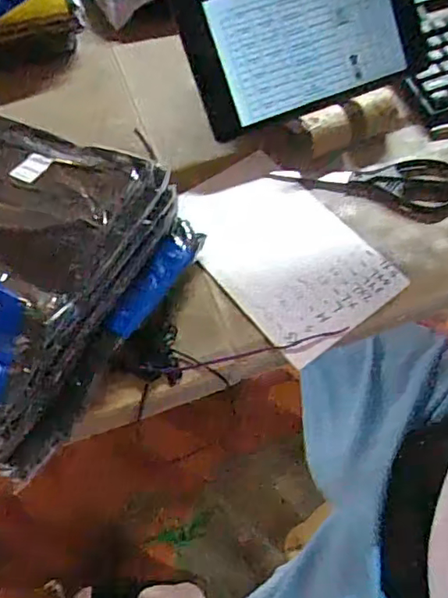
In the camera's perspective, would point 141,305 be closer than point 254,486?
Yes

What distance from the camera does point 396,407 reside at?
669 mm

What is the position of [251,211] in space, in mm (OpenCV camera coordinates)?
(28, -88, 572)

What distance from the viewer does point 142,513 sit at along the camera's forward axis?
1.11 meters

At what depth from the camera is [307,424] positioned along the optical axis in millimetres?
780

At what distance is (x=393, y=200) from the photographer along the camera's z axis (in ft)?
1.86

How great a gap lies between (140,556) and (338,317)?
0.82 metres

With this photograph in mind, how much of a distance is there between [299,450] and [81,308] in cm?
80.7

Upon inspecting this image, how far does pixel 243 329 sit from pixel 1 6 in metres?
0.46

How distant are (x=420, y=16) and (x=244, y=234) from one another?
15.22 inches

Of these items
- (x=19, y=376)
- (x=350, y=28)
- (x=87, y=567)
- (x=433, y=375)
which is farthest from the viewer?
(x=87, y=567)

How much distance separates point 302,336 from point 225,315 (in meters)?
0.07

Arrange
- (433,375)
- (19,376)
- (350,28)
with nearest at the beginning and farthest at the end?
1. (19,376)
2. (350,28)
3. (433,375)

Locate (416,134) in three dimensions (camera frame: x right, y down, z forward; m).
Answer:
(0.206, -0.176, 0.606)

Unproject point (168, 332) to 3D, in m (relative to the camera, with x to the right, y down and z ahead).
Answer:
(-0.049, 0.030, 0.500)

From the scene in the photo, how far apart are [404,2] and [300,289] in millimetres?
416

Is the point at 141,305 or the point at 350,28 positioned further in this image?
the point at 350,28

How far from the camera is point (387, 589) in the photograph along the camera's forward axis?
1.870 feet

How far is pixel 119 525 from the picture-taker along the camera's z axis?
1.10m

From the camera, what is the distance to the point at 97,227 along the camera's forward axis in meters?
0.47

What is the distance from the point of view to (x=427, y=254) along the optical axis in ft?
1.77

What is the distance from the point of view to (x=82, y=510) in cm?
108.4

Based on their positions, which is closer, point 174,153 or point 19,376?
point 19,376
